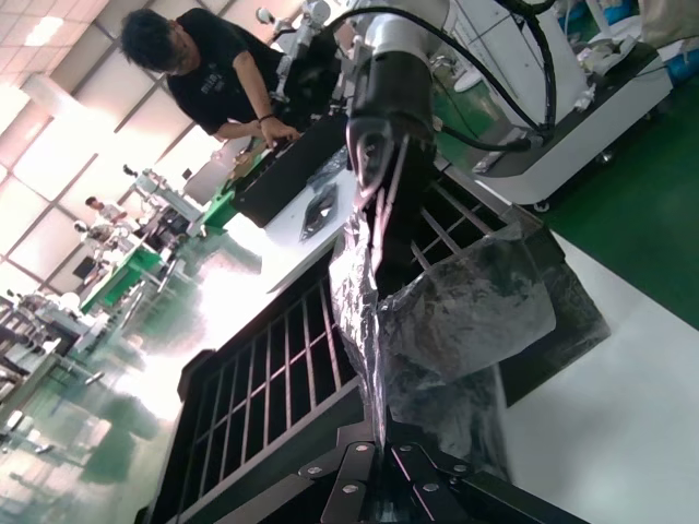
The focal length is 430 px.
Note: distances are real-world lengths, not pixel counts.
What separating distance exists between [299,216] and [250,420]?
3.061 feet

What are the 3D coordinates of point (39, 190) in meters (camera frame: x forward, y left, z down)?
(6.710, 4.875, -1.103)

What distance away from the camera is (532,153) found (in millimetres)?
1569

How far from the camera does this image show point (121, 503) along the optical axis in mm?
2616

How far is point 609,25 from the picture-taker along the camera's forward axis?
7.604 ft

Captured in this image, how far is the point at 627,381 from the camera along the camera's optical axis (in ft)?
1.30

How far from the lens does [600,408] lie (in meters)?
0.40

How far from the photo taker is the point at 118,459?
3.12 metres

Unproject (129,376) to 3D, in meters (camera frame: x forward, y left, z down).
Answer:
(4.252, 2.181, 1.161)

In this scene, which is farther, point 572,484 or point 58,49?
point 58,49

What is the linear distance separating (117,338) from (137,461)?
3286mm

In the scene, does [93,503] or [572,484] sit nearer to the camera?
[572,484]

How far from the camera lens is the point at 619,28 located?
2223 mm

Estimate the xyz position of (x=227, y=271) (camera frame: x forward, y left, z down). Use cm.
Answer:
(440.2, 123.1, 11.5)

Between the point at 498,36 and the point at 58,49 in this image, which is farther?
the point at 58,49

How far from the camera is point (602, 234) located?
143.1 cm

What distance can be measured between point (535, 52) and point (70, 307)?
6.72 m

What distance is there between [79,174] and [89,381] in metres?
3.45

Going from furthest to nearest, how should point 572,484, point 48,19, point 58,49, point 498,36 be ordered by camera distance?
point 58,49 > point 48,19 > point 498,36 > point 572,484

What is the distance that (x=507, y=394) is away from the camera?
45.0cm

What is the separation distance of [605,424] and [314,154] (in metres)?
1.33

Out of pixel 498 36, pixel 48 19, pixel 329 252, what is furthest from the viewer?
pixel 48 19

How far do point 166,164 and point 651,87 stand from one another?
22.875 ft
